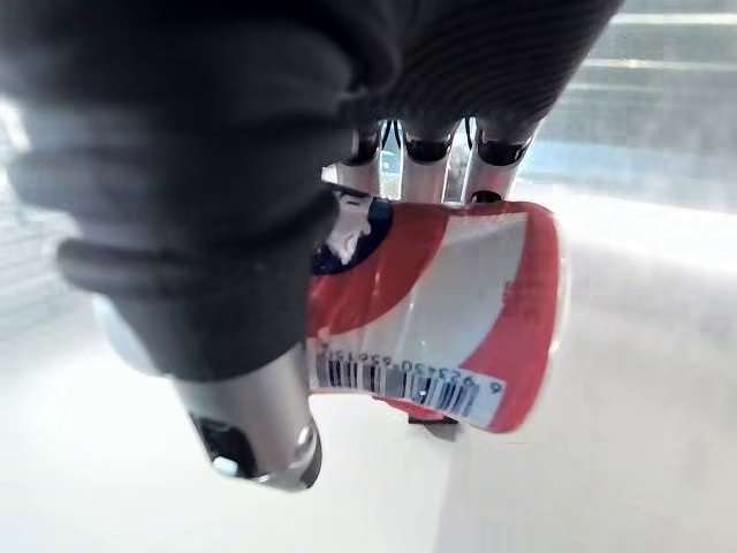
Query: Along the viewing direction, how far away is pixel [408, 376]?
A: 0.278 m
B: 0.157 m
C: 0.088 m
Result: C
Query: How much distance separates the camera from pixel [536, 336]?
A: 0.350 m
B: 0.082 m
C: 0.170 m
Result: B
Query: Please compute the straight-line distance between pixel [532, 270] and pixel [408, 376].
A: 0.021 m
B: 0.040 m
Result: B
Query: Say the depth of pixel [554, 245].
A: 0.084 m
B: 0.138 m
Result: A
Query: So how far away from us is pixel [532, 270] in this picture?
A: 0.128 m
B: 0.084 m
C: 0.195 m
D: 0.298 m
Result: B
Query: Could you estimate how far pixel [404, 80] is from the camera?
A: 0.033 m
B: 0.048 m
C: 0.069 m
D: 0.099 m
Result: C
